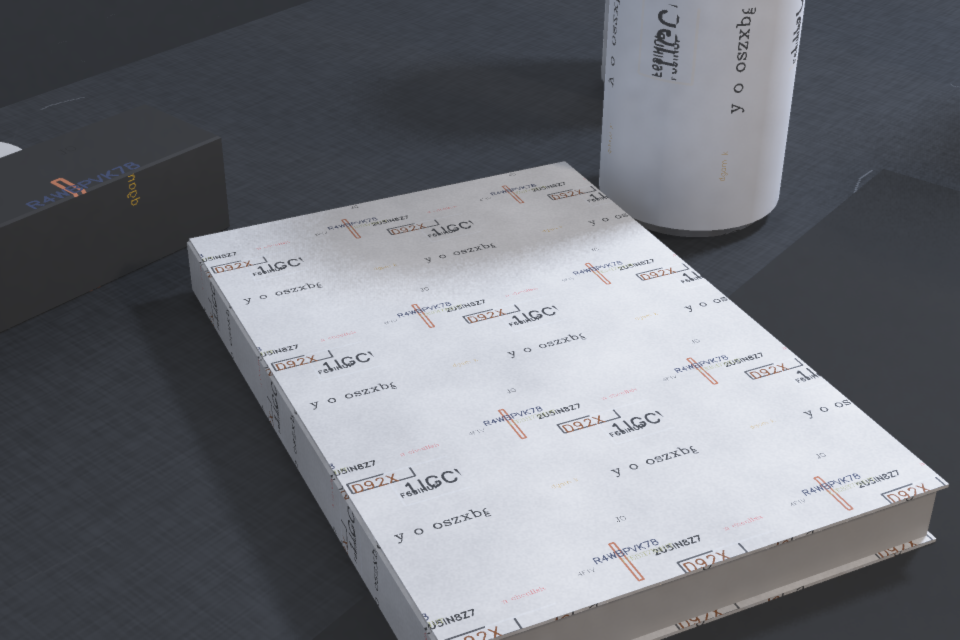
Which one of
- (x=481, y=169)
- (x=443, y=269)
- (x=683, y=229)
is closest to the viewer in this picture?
(x=443, y=269)

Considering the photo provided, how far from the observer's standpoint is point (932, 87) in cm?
63.1

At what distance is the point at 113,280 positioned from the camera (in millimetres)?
483

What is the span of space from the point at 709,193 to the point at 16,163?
23.6cm

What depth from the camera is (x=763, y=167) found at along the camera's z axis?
19.68 inches

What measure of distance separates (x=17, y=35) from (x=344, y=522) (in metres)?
2.670

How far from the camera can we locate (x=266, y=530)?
14.77 inches

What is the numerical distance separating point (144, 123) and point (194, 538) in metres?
0.188

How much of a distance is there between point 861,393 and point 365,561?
16.7 cm

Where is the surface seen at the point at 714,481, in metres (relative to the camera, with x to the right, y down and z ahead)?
(0.060, 0.041, 0.362)

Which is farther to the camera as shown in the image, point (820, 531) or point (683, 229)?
point (683, 229)

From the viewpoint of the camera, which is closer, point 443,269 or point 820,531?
point 820,531

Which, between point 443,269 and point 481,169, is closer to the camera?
point 443,269

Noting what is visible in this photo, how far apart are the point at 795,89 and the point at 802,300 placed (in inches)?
7.22

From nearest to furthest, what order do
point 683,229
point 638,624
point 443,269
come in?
point 638,624
point 443,269
point 683,229

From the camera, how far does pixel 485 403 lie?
390mm

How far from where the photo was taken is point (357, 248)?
46.3 centimetres

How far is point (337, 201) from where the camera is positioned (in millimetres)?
534

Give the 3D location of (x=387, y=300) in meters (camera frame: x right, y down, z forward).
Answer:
(-0.028, -0.006, 0.436)

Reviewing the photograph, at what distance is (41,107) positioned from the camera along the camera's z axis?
60.5 cm

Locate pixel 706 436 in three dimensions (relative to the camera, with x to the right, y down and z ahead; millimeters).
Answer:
(60, 31, 378)

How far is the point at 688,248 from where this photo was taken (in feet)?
1.659

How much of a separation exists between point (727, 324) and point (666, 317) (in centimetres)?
1.8
